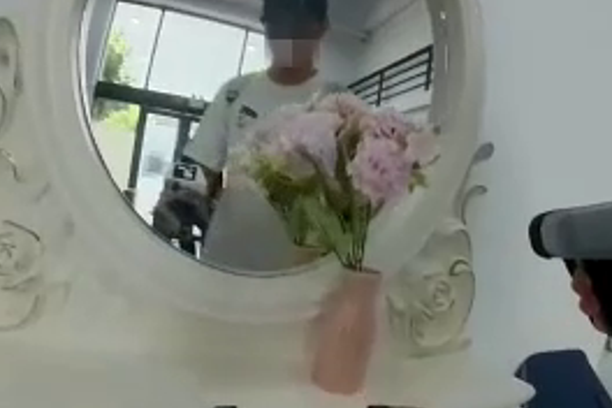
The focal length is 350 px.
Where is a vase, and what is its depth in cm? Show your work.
Location: (346, 321)
Endpoints: (313, 327), (375, 334)
Apparent span = √((375 - 313)² + (334 - 327)²) = 62 px
Real span ≈ 6.5 cm
Distance = focal length · real span / apparent span = 350 · 6.5 / 62 = 36.7 cm
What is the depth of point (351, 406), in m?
0.330
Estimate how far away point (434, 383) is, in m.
0.405
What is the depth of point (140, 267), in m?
0.327
